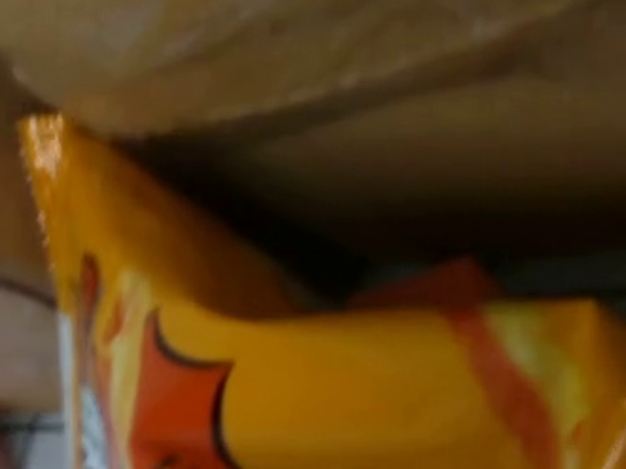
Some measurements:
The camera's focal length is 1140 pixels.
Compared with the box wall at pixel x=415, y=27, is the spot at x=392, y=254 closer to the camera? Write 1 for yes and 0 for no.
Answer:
0
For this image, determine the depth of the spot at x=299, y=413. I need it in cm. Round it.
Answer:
About 17 cm
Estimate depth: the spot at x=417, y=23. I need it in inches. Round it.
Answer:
About 8 in
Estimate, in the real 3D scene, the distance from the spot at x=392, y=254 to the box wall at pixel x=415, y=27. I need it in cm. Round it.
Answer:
About 12 cm
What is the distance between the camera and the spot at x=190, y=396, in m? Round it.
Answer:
About 0.18 m
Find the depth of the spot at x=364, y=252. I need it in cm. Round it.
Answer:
About 32 cm
